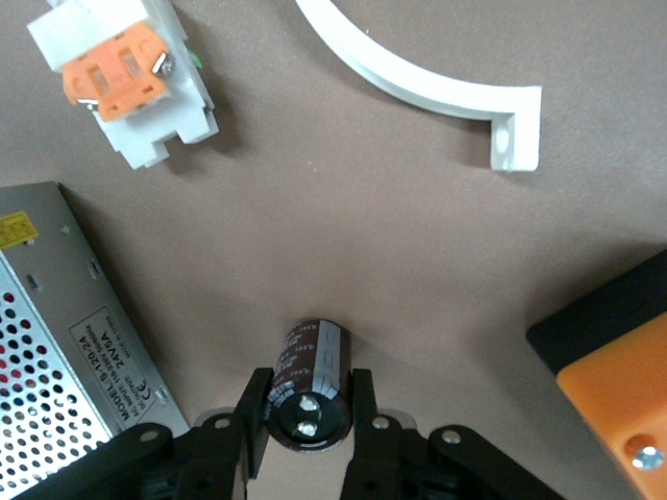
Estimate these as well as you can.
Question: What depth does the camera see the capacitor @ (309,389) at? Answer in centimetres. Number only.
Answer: 12.9

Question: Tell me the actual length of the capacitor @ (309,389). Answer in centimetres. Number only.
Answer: 4.9

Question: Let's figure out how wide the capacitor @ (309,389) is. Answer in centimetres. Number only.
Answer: 2.6

